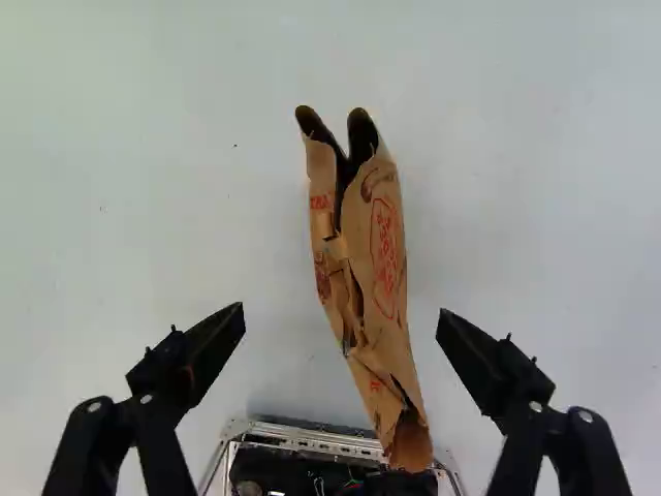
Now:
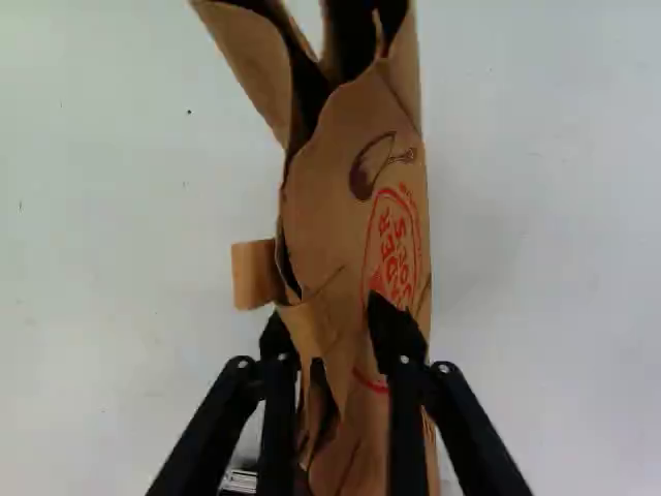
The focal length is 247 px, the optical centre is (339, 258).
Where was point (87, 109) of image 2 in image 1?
[158, 141]
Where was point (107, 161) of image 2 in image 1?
[172, 179]
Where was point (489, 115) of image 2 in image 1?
[447, 147]
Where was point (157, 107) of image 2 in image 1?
[211, 142]
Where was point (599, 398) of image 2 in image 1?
[553, 368]
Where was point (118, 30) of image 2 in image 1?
[184, 87]
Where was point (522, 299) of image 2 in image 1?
[481, 283]
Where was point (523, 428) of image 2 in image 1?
hidden
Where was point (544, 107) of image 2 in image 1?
[488, 142]
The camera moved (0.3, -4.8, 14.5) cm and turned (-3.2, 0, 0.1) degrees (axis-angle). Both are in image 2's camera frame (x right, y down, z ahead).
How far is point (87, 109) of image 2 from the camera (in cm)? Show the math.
Match in image 1: (158, 141)
Lens distortion: too large to triangulate
Depth: about 38.1 cm
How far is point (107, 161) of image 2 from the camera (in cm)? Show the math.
Match in image 1: (172, 179)
Lens distortion: small
Corrected for the turn = (172, 179) rotated by (3.2, 0, -0.1) degrees = (169, 164)
Parallax in x = 169 - 107 = 62 px
Pixels from centre = 169 - 339 = -170 px
Depth = (focal length * move right - pixels from centre * move ahead) / parallax = (247 * 0.3 - (-170) * 14.5) / 62 = (74.1 - (-2465)) / 62 = 2539.1 / 62 = 41.0 cm
